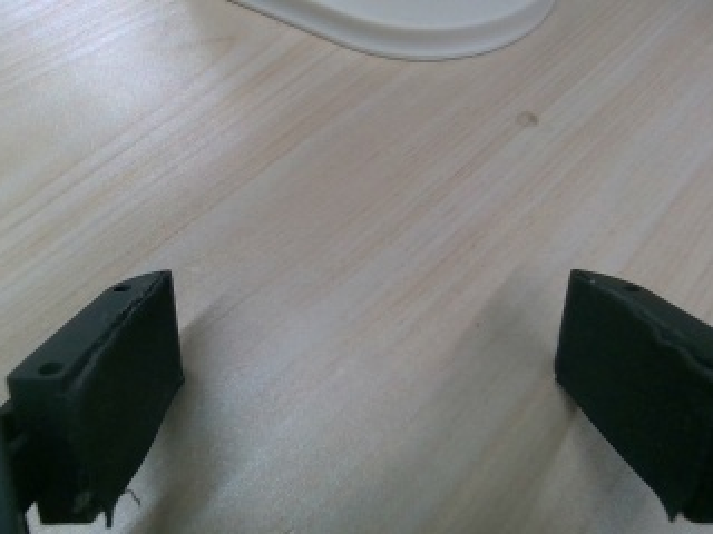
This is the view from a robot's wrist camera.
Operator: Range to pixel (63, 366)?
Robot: 58 mm
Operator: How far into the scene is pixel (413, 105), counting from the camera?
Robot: 149 mm
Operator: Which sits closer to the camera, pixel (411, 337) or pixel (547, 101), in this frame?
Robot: pixel (411, 337)
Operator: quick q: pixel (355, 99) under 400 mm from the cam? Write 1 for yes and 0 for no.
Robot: 1
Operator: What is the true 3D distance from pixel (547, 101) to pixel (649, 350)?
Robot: 103 mm
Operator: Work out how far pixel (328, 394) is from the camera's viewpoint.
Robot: 105 mm
